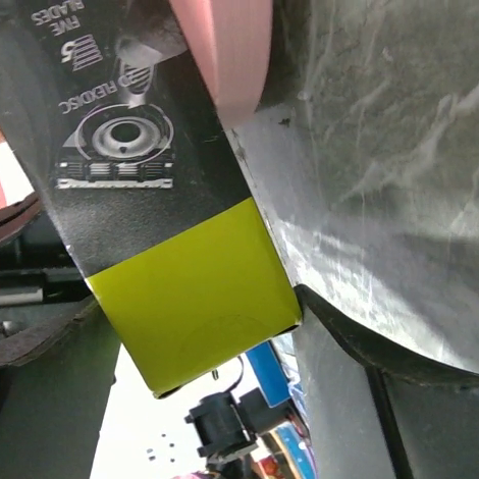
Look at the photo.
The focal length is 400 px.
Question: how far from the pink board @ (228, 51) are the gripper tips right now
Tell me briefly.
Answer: About 8.5 centimetres from the pink board @ (228, 51).

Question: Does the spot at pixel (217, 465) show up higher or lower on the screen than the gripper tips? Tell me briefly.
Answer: In the shot, the spot at pixel (217, 465) appears lower than the gripper tips.

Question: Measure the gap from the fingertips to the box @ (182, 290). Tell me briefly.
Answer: About 3.3 centimetres.

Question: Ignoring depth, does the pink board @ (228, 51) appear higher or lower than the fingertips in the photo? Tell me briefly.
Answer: In the photo, the pink board @ (228, 51) appears higher than the fingertips.

